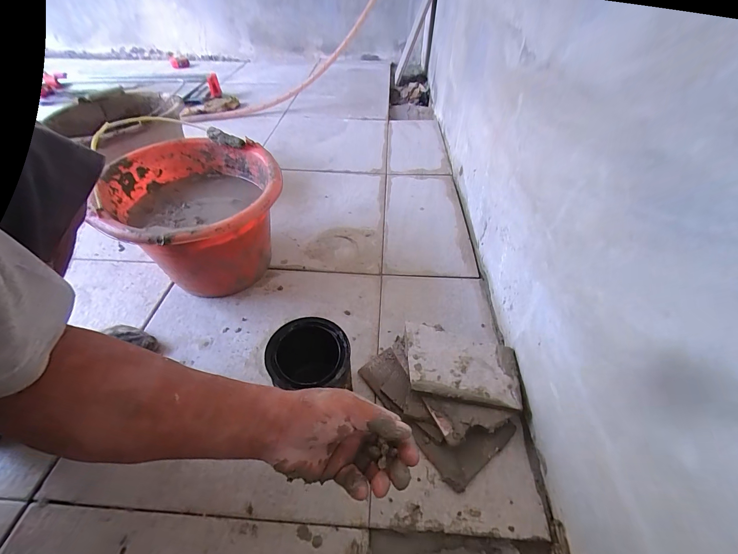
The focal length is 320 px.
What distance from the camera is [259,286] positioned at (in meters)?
0.614

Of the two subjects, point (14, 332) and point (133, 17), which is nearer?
point (14, 332)

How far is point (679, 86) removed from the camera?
22.1cm

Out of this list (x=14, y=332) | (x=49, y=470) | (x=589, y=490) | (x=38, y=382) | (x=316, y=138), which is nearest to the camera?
(x=14, y=332)

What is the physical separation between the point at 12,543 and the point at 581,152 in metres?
0.744

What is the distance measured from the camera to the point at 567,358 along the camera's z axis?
13.26 inches

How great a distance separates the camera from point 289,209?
819mm

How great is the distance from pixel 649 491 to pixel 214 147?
749mm

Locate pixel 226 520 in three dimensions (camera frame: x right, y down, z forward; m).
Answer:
(-0.164, 0.279, 0.363)

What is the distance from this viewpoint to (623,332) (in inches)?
10.38

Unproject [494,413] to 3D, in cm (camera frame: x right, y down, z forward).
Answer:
(16.2, 17.7, 41.0)

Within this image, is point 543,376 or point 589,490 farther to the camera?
point 543,376

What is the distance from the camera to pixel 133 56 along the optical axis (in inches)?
77.24

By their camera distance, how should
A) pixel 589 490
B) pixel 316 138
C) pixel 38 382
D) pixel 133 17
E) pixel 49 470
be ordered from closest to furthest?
1. pixel 38 382
2. pixel 589 490
3. pixel 49 470
4. pixel 316 138
5. pixel 133 17

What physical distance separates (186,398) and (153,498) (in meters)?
0.229

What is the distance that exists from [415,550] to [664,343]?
0.328m

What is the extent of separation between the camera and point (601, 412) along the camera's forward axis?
0.931 ft

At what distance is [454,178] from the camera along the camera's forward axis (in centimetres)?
88.5

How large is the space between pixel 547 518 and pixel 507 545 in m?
0.057

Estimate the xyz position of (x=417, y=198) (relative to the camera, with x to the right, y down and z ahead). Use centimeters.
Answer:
(13.3, -21.4, 86.4)

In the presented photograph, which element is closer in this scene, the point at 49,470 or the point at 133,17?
the point at 49,470

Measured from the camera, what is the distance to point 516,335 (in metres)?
0.470

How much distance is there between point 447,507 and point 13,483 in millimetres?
528
